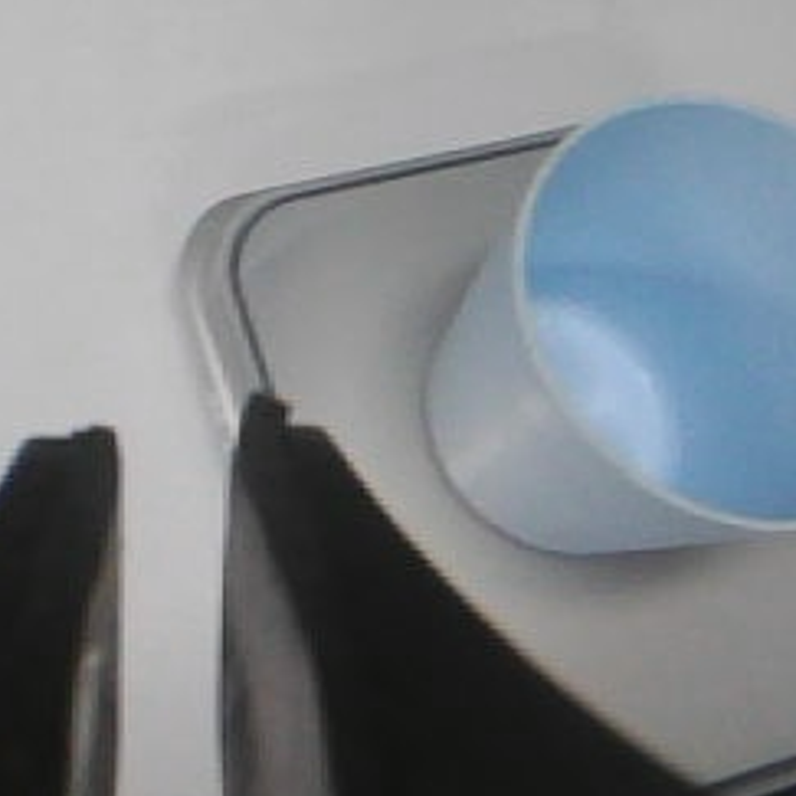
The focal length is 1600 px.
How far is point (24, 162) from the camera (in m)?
0.39
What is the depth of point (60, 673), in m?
0.09
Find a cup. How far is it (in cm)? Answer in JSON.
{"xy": [689, 352], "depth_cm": 33.0}
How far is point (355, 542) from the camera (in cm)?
9.9
